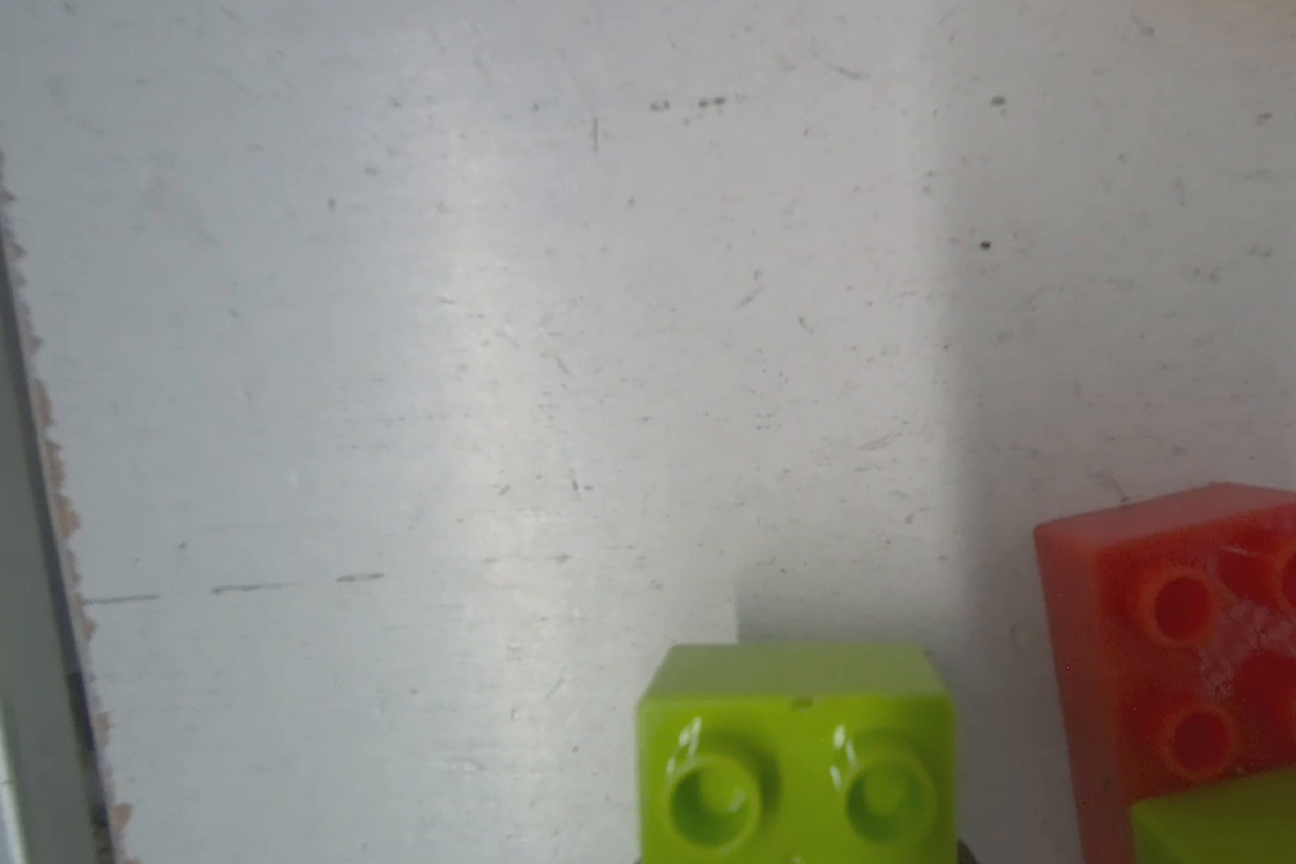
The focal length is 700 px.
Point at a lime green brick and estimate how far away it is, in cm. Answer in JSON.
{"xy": [798, 743], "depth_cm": 7.0}
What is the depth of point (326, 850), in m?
0.108
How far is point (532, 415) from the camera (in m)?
0.103
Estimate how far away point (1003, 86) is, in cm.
10.1
